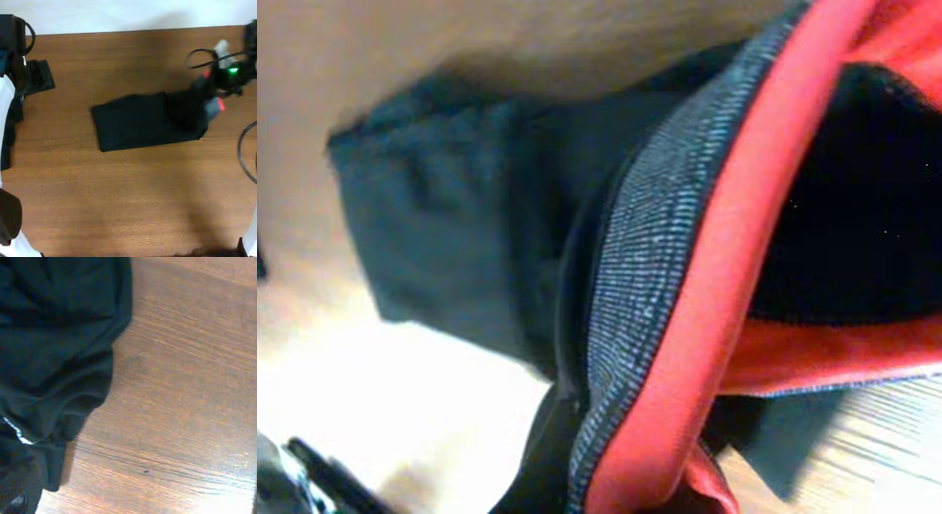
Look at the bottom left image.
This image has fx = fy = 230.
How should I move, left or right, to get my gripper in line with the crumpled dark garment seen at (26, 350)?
left
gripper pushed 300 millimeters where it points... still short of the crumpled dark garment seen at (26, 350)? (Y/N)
N
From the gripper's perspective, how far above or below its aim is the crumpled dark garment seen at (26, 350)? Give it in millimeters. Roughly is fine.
3 millimeters up
